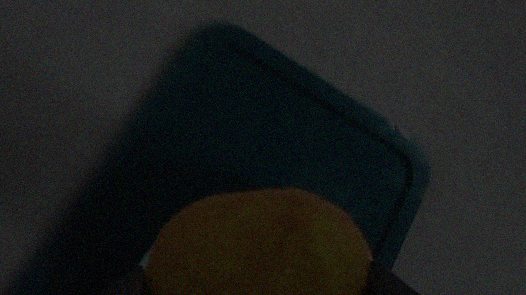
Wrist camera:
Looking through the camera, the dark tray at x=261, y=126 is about 0.311 m away.
